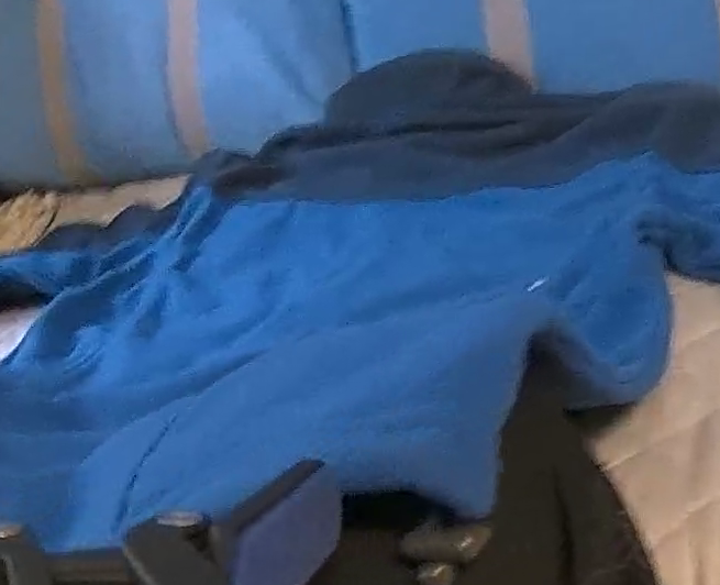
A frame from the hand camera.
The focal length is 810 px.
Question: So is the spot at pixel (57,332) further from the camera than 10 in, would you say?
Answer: Yes.

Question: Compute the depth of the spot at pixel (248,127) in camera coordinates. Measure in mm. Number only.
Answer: 867

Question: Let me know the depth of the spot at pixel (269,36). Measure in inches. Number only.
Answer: 32.8

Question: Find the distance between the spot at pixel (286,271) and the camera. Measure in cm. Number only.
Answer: 62.9

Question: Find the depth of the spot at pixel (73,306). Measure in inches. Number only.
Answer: 25.2

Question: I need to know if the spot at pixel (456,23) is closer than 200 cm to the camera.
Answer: Yes.

